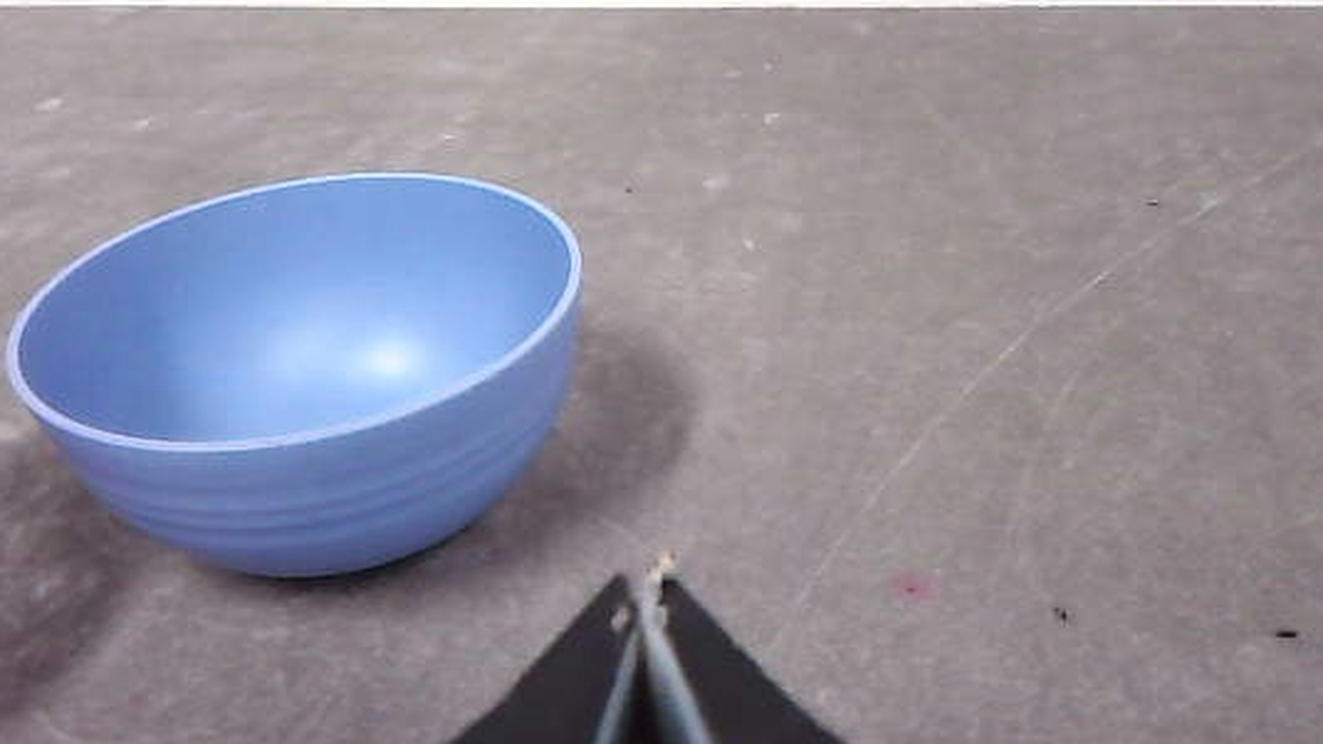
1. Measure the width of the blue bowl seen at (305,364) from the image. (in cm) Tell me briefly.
The real width of the blue bowl seen at (305,364) is roughly 12.6 centimeters.
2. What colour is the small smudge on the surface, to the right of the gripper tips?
Pinkish red
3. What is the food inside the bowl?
There's none; the bowl is empty.
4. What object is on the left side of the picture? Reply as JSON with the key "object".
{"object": "bowl"}
